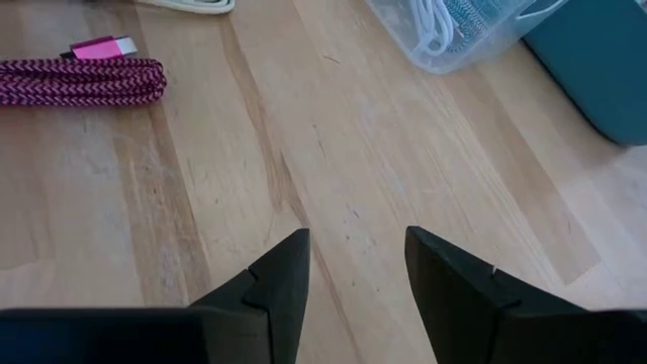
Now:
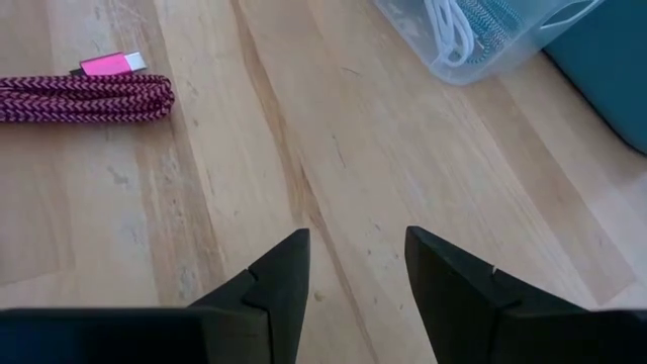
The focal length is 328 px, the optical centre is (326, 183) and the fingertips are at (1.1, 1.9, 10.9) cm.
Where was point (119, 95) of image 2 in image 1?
[112, 78]
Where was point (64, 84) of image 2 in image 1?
[56, 67]
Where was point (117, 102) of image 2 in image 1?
[110, 85]
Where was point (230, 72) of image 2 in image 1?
[210, 61]
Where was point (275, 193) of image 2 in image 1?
[255, 182]
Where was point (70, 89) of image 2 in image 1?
[62, 72]
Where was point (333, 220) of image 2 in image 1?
[312, 208]
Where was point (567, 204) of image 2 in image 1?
[538, 189]
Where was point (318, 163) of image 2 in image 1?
[299, 152]
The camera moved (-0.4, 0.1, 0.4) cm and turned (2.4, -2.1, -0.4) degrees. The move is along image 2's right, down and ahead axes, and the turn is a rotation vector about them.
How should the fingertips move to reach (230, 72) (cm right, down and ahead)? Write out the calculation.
Same point in image 1: (210, 61)
Lens distortion: small
Without the rotation = (210, 61) rotated by (-2.4, 2.1, 0.4) degrees = (226, 77)
Disparity in y = 77 - 72 = 5 px, too small to triangulate
Depth by eye ≈ 17.3 cm
Right of the camera = (x - centre x) · depth / focal length = (230 - 326) · 17.3 / 328 = -5.1 cm
Down from the camera = (y - centre y) · depth / focal length = (72 - 183) · 17.3 / 328 = -5.9 cm
From the fingertips = (right, down, depth) - fingertips = (-5.1, -5.9, 17.3) - (1.1, 1.9, 10.9) = (-6.2, -7.8, 6.4) cm
Between the fingers? no
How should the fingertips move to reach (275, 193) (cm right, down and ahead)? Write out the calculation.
Same point in image 1: (255, 182)
Lens distortion: small
Without the rotation = (255, 182) rotated by (-2.4, 2.1, 0.4) degrees = (267, 195)
Disparity in x = 267 - 275 = -8 px, too small to triangulate
Depth by eye ≈ 14.9 cm
Right of the camera = (x - centre x) · depth / focal length = (275 - 326) · 14.9 / 328 = -2.3 cm
Down from the camera = (y - centre y) · depth / focal length = (193 - 183) · 14.9 / 328 = 0.5 cm
From the fingertips = (right, down, depth) - fingertips = (-2.3, 0.5, 14.9) - (1.1, 1.9, 10.9) = (-3.4, -1.4, 4.0) cm
Between the fingers? no
